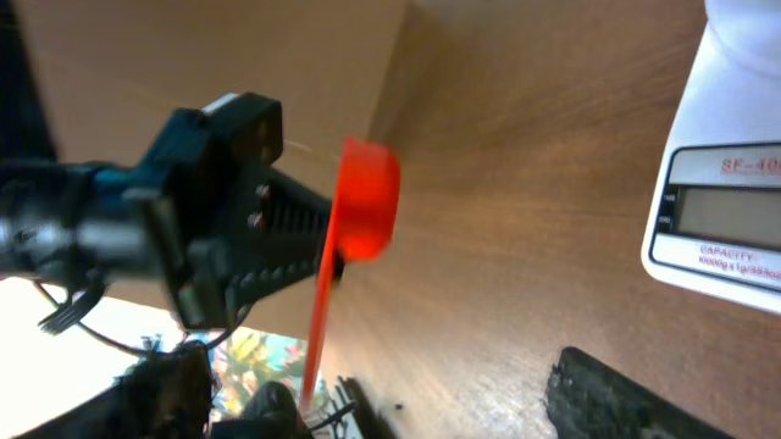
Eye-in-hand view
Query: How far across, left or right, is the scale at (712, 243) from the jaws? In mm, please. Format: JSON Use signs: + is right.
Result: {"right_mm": 137}
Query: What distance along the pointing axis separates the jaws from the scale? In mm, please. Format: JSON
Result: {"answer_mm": 76}
